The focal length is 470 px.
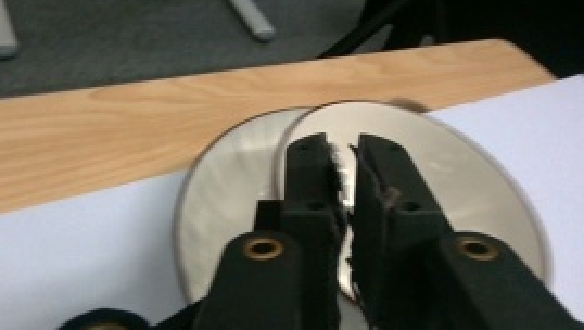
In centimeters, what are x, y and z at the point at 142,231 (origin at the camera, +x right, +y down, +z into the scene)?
(-7.0, 3.1, 22.1)

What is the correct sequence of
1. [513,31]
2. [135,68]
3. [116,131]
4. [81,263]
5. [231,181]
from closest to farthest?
[81,263], [231,181], [116,131], [513,31], [135,68]

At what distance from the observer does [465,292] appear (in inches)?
2.50

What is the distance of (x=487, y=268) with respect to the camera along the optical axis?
68 mm

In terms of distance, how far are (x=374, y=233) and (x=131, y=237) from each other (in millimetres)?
161

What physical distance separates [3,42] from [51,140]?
1.08m

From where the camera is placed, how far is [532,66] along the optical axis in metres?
0.53

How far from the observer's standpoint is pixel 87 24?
1.33 meters

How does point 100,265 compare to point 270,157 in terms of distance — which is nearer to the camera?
point 100,265

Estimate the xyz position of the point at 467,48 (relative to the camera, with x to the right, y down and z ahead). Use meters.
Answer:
(0.192, -0.127, 0.510)

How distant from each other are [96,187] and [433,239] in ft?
0.71

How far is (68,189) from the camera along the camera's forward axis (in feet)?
0.81

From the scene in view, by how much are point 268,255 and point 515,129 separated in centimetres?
36.7

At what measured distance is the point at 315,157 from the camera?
0.11 metres

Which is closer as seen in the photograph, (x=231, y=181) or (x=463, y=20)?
(x=231, y=181)

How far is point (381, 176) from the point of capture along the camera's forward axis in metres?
0.09

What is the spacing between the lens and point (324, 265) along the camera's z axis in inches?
3.24

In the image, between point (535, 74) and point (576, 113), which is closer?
point (576, 113)

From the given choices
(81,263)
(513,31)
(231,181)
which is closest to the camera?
(81,263)

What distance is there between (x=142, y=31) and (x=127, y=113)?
1192 mm

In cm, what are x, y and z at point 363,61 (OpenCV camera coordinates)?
(6.5, -9.4, 42.7)

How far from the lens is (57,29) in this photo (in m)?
1.28

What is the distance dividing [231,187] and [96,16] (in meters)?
1.34
